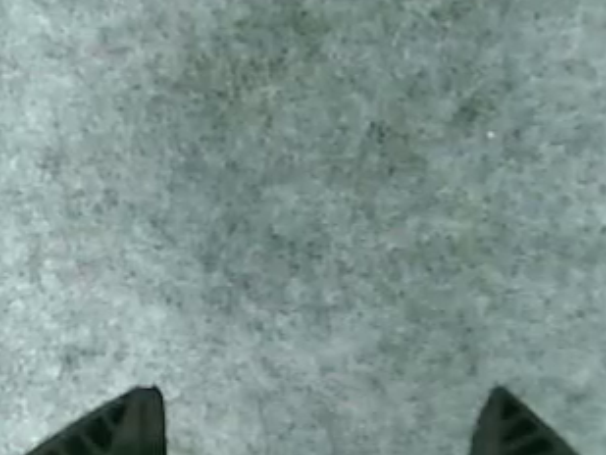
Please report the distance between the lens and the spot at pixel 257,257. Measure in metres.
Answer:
Close to 0.154 m.
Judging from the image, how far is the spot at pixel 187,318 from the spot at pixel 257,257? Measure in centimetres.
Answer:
Approximately 1.6 cm.
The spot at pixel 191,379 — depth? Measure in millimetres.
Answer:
About 155 mm from the camera.
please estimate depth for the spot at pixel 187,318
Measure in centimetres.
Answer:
About 15.4 cm from the camera.
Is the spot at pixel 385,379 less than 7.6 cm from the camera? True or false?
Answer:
false
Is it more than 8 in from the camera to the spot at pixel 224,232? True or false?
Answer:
false
